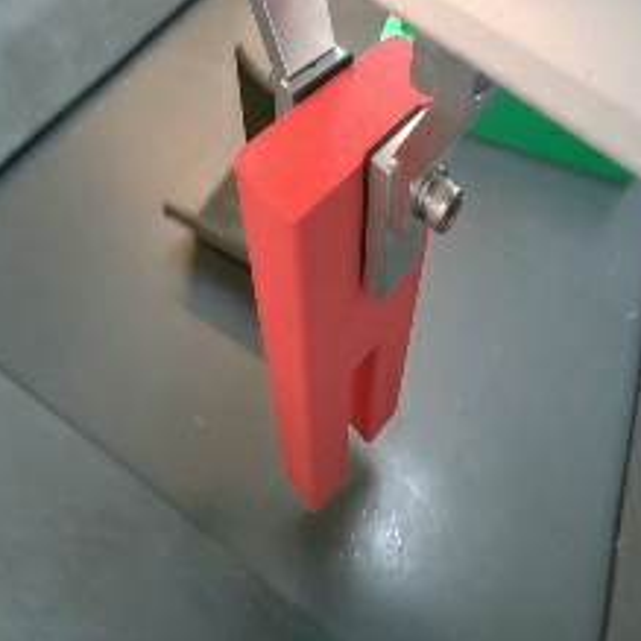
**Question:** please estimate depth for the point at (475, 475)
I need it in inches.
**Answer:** 10.8 in

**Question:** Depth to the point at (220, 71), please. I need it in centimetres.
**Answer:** 45.9 cm

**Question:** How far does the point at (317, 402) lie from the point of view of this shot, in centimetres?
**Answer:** 17.4 cm

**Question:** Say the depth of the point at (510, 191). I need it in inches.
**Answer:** 15.0 in

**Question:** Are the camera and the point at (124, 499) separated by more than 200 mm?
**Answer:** Yes

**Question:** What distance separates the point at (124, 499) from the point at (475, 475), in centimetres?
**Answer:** 20.2 cm

